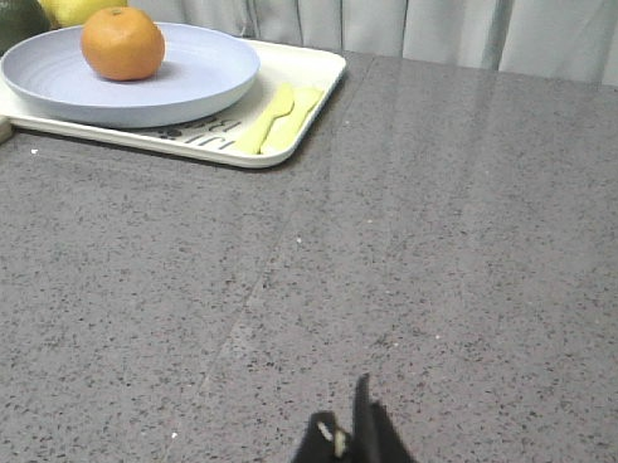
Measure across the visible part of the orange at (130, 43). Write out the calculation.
Real span ≈ 7.2 cm
Endpoints: (81, 43), (164, 43)
Span in the image = 164 − 81 = 83 px
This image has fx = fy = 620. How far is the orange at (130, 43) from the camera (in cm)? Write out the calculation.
Distance = focal length × real span ÷ span in the image = 620 × 7.2 ÷ 83 = 53.8 cm
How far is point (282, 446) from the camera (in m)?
0.285
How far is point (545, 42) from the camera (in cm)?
68.1
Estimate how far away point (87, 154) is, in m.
0.490
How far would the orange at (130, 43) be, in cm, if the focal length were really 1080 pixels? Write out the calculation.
Distance = focal length × real span ÷ span in the image = 1080 × 7.2 ÷ 83 = 93.7 cm
